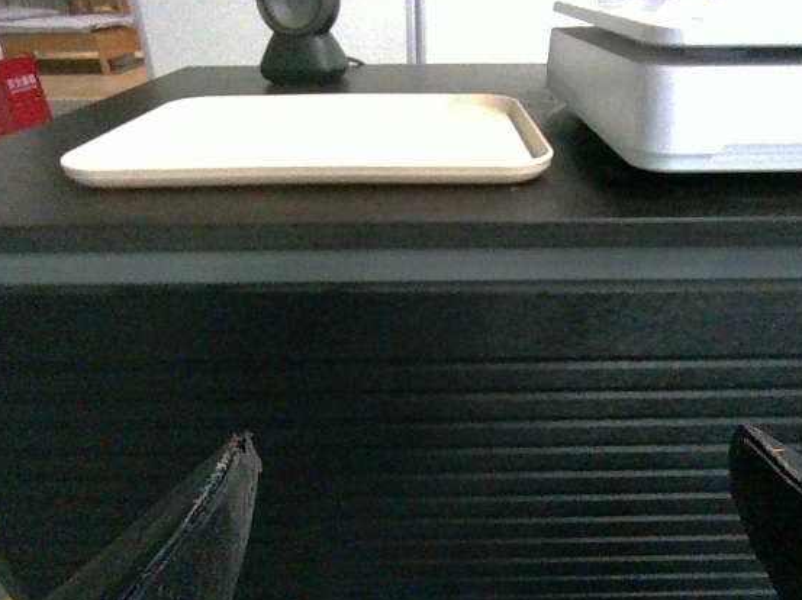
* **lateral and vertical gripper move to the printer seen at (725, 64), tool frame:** right by 0.14 m / up by 0.03 m
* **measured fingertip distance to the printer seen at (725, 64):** 0.28 m
